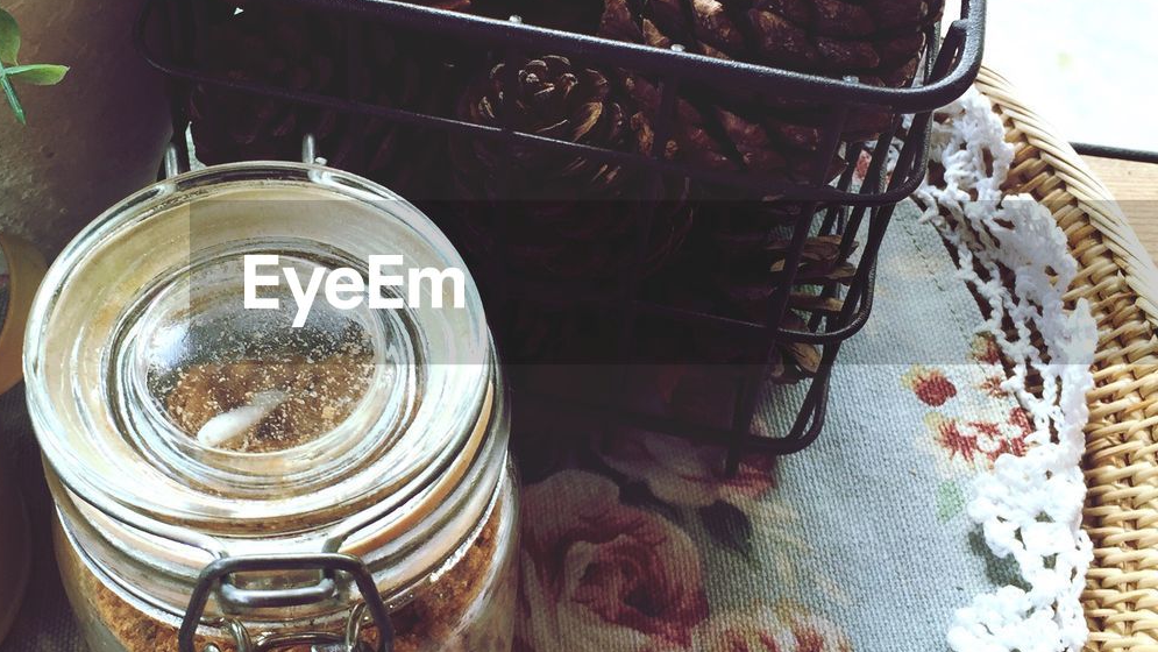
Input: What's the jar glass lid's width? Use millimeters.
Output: 83
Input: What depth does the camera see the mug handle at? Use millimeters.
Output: 445
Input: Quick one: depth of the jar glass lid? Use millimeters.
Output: 419
